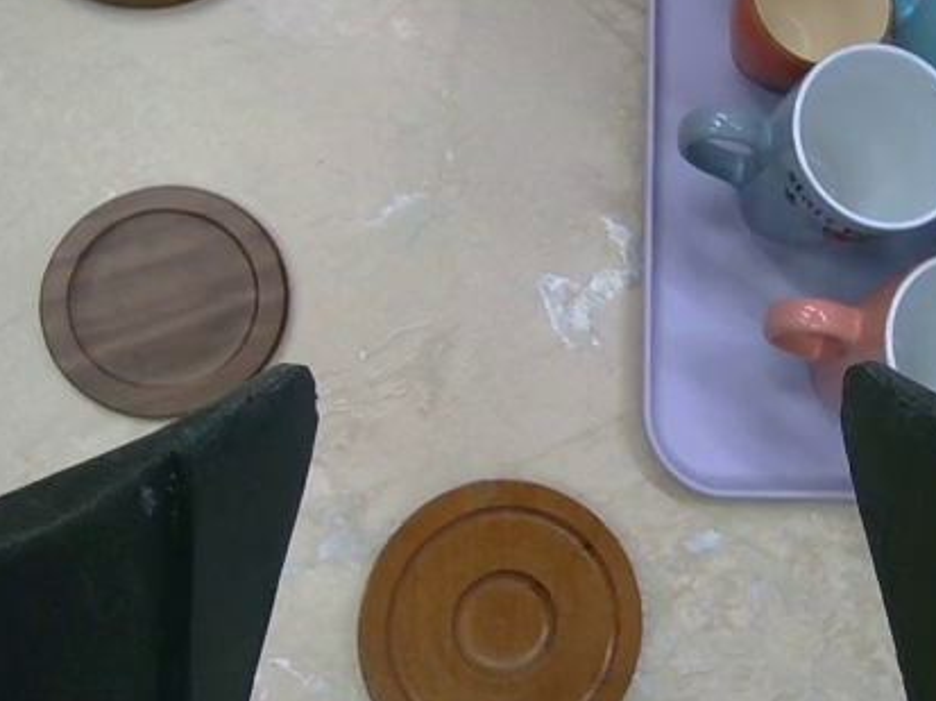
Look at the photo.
For the fingertips to be even with the lavender tray near (717, 386), the arm must advance 0.122 metres.
Centering the tool tip on the lavender tray near (717, 386) calls for a sideways translation of 0.058 metres right.
